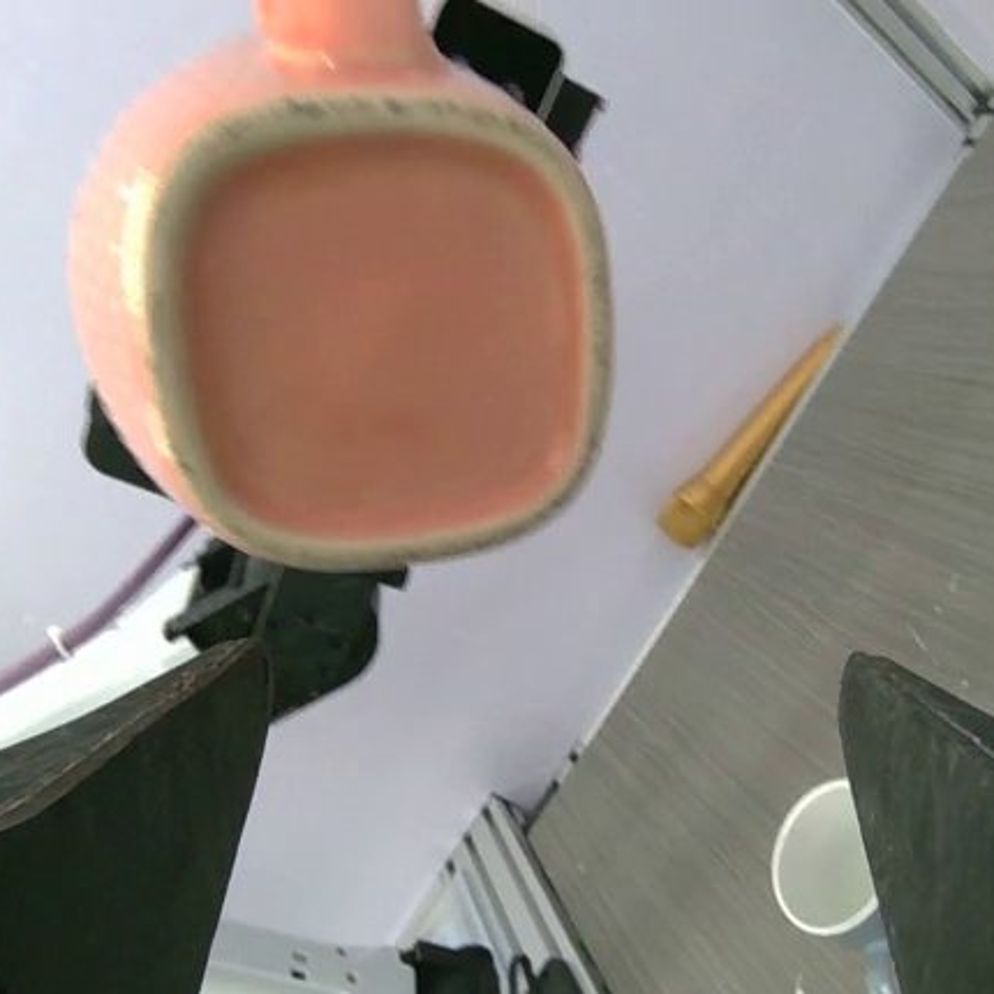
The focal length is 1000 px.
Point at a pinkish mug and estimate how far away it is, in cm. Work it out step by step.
Pixel: (340, 255)
Endpoints: (163, 489), (534, 118)
Size in pixels = √((534 - 163)² + (489 - 118)²) = 525 px
True size ≈ 5.5 cm
Depth = focal length × true size / size in pixels = 1000 × 5.5 / 525 = 10.5 cm
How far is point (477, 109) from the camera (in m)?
0.10
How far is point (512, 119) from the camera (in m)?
0.10
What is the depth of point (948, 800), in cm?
10.8
